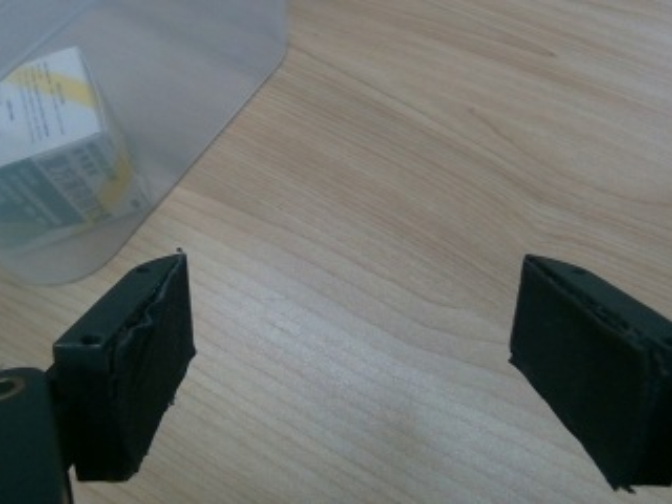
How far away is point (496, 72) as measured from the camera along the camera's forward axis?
0.754 feet

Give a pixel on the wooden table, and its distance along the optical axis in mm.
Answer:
(454,158), 205 mm

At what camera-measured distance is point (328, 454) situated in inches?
5.85

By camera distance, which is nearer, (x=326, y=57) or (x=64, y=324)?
(x=64, y=324)

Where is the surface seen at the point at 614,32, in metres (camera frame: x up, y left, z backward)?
(0.116, -0.146, -0.247)

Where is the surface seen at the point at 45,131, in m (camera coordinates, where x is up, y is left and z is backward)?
(0.039, 0.094, -0.141)

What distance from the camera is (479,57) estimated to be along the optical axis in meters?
0.23

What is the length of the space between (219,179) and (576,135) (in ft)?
0.53

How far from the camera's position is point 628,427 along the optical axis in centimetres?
7.1

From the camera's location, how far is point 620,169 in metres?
0.21

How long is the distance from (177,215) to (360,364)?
0.311 feet

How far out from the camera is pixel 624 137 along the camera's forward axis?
21.4cm

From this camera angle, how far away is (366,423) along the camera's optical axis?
0.15 metres

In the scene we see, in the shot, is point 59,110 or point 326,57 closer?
point 59,110

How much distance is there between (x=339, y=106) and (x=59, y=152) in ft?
0.40

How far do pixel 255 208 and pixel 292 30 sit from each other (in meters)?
0.11

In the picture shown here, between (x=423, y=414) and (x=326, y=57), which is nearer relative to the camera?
(x=423, y=414)

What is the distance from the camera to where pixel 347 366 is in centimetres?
16.2
